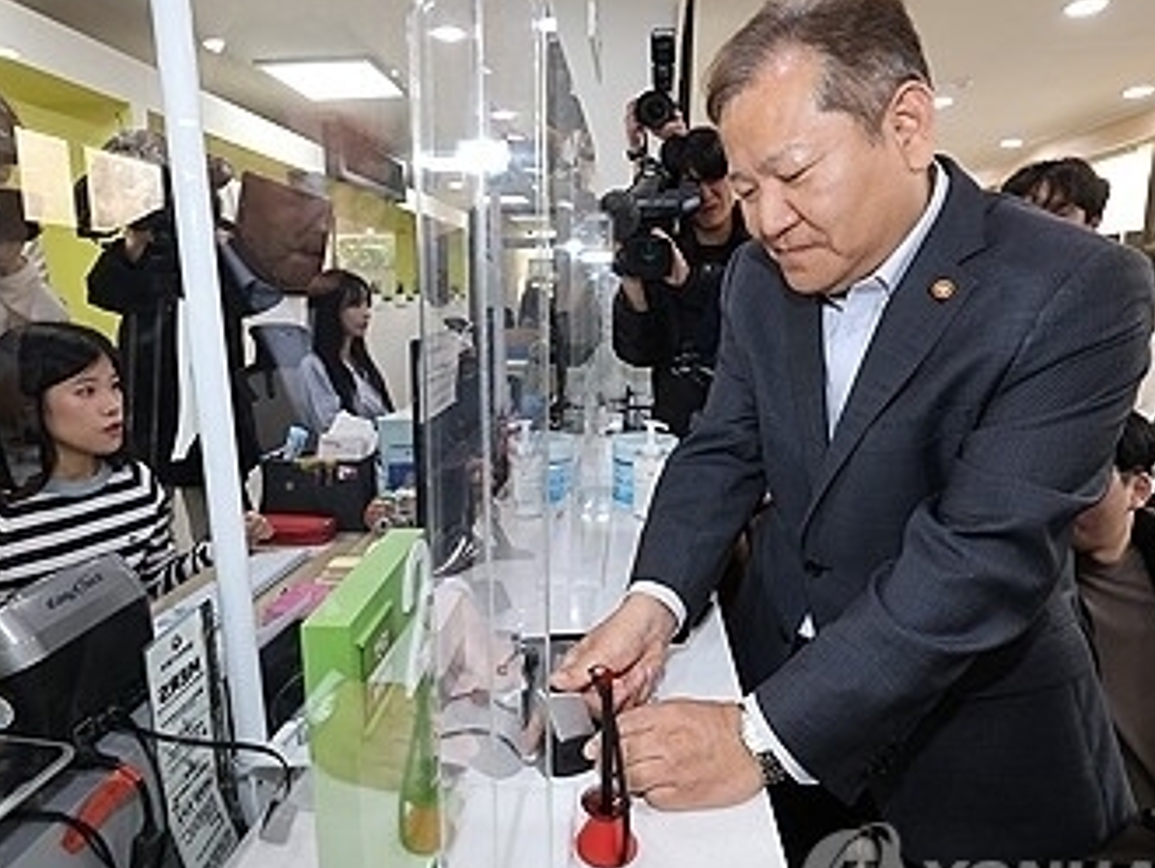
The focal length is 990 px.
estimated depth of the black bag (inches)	64.5
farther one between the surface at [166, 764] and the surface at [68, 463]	surface at [68, 463]
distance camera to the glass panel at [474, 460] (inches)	36.8
